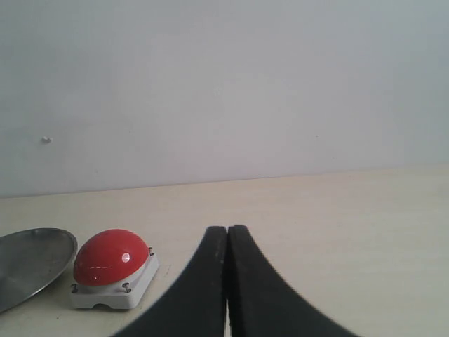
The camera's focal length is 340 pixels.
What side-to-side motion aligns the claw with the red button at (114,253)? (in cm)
left: 12.8

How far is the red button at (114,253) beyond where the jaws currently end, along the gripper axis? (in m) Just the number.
0.247

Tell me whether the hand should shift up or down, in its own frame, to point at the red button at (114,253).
down

